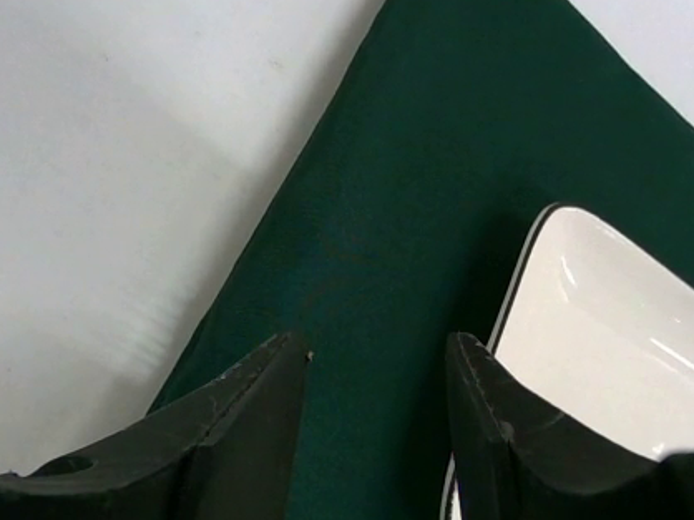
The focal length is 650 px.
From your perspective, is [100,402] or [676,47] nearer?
[100,402]

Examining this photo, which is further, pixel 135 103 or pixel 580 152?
pixel 580 152

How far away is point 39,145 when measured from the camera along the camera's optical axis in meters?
0.211

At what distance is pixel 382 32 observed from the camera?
0.268m

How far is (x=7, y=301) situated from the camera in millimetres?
197

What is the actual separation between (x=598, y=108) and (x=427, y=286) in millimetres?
154

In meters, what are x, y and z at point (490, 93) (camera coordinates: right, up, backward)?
(0.066, 0.076, -0.295)

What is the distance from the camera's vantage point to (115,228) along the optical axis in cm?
21.5

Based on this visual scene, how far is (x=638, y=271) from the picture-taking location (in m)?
0.287

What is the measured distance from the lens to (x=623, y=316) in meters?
0.286

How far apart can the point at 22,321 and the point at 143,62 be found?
0.096 metres

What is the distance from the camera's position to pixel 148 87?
23.1 cm

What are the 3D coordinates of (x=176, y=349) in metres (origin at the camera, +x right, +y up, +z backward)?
(-0.054, -0.029, -0.214)

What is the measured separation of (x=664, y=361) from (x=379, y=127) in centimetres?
17.6

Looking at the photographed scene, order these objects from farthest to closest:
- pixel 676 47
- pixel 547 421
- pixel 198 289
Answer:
pixel 676 47 → pixel 198 289 → pixel 547 421

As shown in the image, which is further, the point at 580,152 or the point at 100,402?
the point at 580,152

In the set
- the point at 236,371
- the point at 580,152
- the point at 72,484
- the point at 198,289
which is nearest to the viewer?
the point at 72,484

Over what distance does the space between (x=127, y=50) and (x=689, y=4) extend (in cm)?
35.4

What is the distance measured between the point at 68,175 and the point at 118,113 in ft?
0.089

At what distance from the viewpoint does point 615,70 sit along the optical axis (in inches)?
13.61

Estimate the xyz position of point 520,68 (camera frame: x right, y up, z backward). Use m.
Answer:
(0.084, 0.092, -0.309)

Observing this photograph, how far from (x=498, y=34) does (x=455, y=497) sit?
21.2cm

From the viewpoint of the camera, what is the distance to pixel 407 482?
0.767 feet
